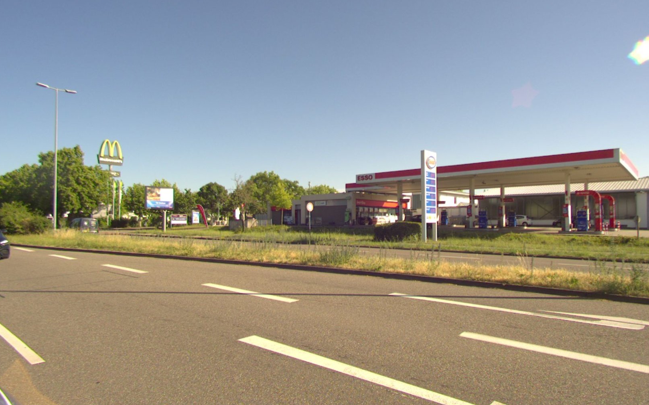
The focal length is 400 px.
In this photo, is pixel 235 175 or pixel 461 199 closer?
pixel 235 175

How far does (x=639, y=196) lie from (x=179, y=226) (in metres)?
63.0

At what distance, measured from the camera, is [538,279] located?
25.7 ft

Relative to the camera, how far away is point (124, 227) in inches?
3092

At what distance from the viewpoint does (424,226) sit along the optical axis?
27984 mm

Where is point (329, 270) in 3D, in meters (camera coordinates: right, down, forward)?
(0.14, 1.77, 10.60)

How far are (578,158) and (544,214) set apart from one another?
81.8ft

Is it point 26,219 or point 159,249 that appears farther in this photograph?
point 26,219

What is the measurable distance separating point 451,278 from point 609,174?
35441 mm

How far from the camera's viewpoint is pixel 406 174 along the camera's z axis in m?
38.9

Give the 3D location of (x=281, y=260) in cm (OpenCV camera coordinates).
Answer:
(-132, 174, 1230)

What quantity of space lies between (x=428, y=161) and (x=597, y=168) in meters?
14.2

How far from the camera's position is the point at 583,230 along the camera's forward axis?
31.7m

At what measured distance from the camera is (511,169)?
32362mm

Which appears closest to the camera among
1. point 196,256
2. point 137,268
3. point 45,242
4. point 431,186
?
point 137,268

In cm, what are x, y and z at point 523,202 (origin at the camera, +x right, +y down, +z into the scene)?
(2666, -3, 5332)

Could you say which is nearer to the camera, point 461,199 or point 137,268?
point 137,268

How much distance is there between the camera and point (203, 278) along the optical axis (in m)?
10.1

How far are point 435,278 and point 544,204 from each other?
50.1 m

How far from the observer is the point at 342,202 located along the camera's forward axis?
5312cm

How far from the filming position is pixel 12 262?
14.6m

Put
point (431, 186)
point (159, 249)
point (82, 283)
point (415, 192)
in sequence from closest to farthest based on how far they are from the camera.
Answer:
point (82, 283) → point (159, 249) → point (431, 186) → point (415, 192)

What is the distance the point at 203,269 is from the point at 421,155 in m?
20.2
